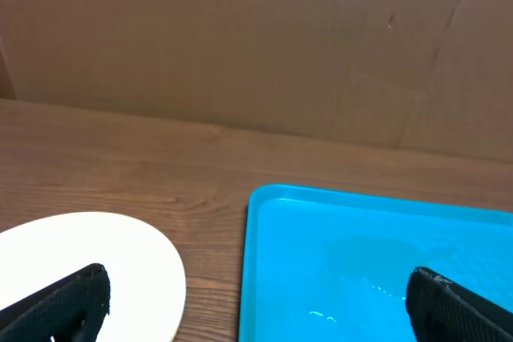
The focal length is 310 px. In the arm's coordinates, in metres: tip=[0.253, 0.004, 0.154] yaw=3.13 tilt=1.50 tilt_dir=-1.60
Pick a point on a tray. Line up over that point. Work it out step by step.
Tray: pixel (390, 256)
Going straight down, the gripper lands: below the picture
Gap right in the picture ≈ 0.176 m
Gap up in the picture ≈ 0.187 m
Picture right, in the arm's axes = (cos(yaw), sin(yaw)) = (cos(3.13), sin(3.13)) = (-1.000, 0.012)
Picture up, in the arm's axes = (-sin(yaw), cos(yaw)) = (-0.012, -1.000)
Move = gap right × picture right + gap up × picture up = 0.176 × (-1.000, 0.012) + 0.187 × (-0.012, -1.000) = (-0.178, -0.185) m
New position = tip + move = (0.253, 0.004) + (-0.178, -0.185) = (0.075, -0.181) m
Length of the move = √((-0.178)² + (-0.185)²) = 0.257 m
Lined up before the move (within 0.02 m)? 0.257 ≥ 0.02, so no
